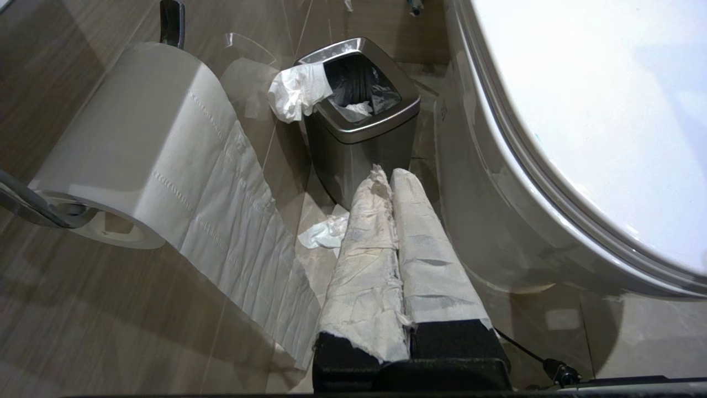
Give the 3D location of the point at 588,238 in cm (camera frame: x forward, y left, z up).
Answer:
(34.5, -23.1, -3.0)

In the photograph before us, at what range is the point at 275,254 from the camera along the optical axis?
1.187ft

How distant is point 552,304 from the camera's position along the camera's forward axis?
71.9 centimetres

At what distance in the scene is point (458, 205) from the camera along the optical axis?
759 mm

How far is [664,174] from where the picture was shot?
0.343m

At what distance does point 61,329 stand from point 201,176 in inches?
5.64

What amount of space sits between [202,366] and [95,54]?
352 mm

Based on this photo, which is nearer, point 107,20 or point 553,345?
point 107,20

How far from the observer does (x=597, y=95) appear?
15.47 inches

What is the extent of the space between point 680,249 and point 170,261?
0.464m

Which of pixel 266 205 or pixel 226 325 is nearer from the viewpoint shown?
pixel 266 205

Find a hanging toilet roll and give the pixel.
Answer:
(144,144)

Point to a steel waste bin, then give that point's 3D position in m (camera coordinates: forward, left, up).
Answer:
(359, 121), at (0.607, -0.011, 0.145)

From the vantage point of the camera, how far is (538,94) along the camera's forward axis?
39.7 centimetres

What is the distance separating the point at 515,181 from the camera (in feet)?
1.307

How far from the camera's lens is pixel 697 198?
331 mm

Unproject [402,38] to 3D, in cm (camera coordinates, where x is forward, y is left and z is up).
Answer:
(106.5, -14.9, 50.7)

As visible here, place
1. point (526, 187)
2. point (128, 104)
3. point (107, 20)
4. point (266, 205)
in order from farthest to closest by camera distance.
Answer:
1. point (526, 187)
2. point (266, 205)
3. point (107, 20)
4. point (128, 104)

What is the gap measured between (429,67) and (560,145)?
84.0 centimetres
